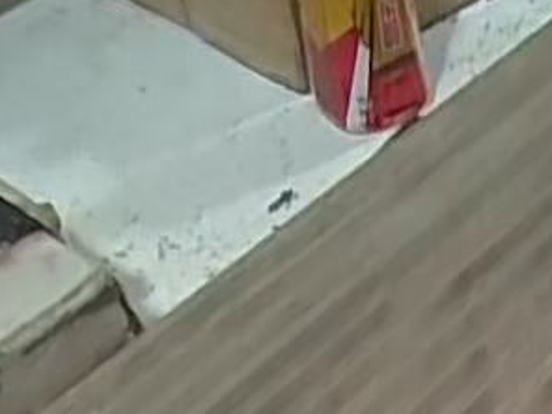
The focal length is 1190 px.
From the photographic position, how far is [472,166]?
23.63 inches

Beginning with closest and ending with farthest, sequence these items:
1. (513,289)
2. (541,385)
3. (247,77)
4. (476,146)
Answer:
1. (541,385)
2. (513,289)
3. (476,146)
4. (247,77)

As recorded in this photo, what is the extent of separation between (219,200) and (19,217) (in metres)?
0.182

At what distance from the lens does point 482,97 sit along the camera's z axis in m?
0.642

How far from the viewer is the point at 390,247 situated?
55.8cm

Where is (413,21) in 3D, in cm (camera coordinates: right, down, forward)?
(8.7, -11.7, 74.8)

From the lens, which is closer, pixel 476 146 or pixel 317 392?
pixel 317 392

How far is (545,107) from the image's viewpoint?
61.8 cm

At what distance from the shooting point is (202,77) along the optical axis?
84.5 centimetres

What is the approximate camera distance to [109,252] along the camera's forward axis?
70.7 cm

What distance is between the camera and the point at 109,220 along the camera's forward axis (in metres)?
0.718

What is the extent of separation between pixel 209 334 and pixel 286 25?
302 millimetres

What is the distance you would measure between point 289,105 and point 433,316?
306mm

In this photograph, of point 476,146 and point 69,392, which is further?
point 476,146

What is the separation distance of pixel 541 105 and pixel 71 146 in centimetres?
32.9

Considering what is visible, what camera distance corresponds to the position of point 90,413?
20.29 inches

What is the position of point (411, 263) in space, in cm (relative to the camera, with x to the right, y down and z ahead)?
(6.2, 2.6, 54.7)

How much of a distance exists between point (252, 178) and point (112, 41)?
208mm

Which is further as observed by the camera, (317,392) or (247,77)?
(247,77)

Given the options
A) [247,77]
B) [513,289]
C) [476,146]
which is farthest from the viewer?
[247,77]

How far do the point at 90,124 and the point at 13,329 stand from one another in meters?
0.320

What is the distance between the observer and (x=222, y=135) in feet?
2.618

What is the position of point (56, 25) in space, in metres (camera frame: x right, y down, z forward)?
(-0.168, -0.140, 0.942)
